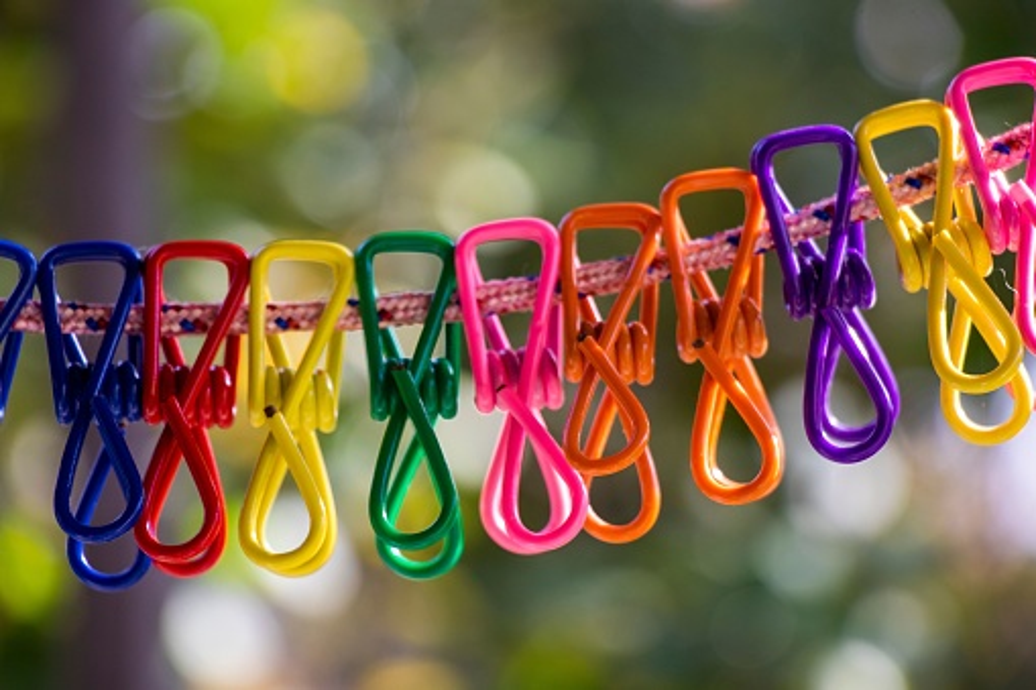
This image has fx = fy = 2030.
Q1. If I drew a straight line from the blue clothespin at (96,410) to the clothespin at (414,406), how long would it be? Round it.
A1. 2 in

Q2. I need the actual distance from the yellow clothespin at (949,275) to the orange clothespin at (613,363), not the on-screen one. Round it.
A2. 2 in

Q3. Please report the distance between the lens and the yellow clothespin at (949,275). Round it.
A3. 12 in

